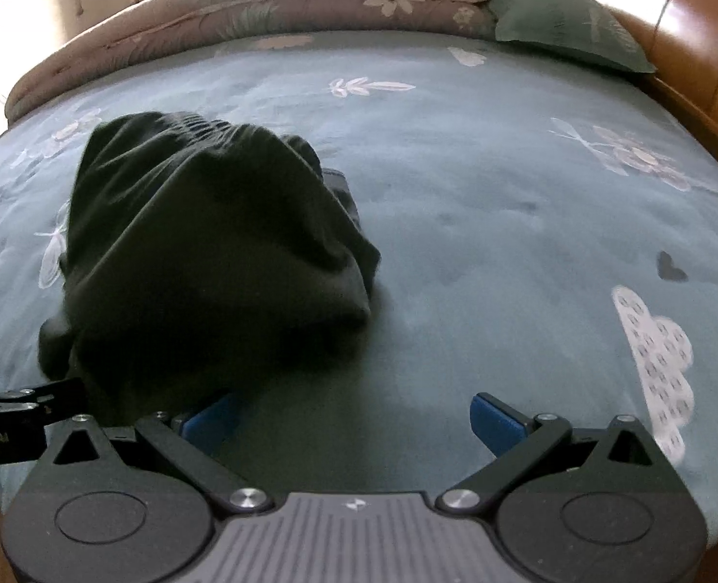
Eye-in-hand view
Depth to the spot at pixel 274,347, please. 17.3 cm
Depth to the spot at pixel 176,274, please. 12.4 cm
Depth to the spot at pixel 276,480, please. 14.6 cm
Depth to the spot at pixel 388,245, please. 23.5 cm
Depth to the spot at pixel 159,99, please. 45.9 cm
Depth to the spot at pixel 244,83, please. 46.4 cm
